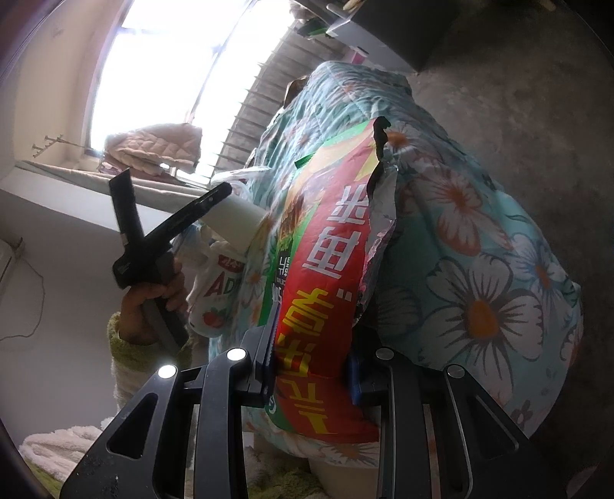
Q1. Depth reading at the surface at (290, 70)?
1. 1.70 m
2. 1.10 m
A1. 1

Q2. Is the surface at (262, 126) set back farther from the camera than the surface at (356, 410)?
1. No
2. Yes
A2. 2

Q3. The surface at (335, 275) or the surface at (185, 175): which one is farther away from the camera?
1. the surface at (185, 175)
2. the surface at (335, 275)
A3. 1

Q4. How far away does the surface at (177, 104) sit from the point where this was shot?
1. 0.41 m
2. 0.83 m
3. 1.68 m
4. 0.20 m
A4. 3

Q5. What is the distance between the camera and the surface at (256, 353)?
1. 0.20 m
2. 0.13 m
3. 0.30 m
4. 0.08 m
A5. 4

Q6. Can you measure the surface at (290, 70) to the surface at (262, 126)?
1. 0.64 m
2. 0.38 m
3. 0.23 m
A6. 1

